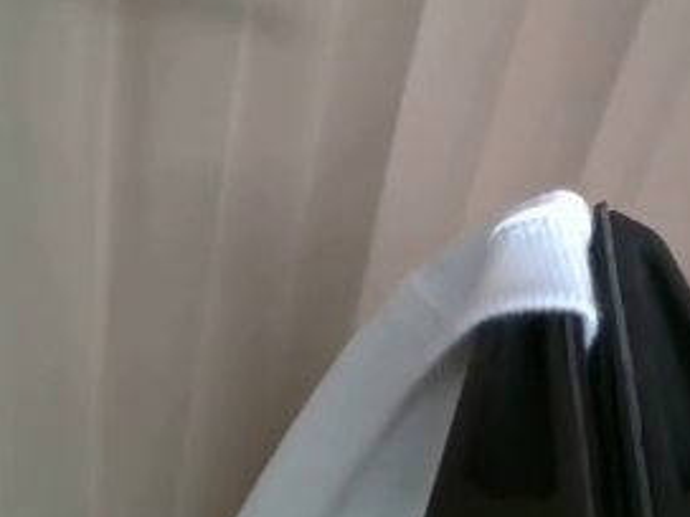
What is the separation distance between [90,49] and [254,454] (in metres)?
0.486

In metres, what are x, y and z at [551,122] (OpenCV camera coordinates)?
(0.178, -0.118, 0.695)

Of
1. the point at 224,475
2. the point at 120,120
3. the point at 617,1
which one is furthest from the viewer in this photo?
the point at 224,475

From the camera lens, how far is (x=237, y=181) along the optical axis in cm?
79.1

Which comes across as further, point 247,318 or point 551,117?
point 247,318

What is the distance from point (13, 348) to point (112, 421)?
0.438 ft

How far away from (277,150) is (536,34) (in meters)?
0.254

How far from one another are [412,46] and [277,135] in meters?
0.150

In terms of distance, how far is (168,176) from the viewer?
79.6cm

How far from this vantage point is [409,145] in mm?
731

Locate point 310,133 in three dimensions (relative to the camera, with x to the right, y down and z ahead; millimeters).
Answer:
(-26, -110, 748)

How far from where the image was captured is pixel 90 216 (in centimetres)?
85.1

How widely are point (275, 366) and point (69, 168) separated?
27.9 centimetres

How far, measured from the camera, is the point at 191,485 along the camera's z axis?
1.030 metres

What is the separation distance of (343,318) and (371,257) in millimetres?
84

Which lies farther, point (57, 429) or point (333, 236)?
point (57, 429)

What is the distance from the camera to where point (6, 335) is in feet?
3.060

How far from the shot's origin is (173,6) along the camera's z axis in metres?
0.707

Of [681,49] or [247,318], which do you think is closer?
[681,49]

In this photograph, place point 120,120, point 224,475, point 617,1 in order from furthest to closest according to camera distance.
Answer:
1. point 224,475
2. point 120,120
3. point 617,1

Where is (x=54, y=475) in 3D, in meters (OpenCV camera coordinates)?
(-0.339, 0.261, 1.073)

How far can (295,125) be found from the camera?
0.747 metres

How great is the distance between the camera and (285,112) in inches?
29.23
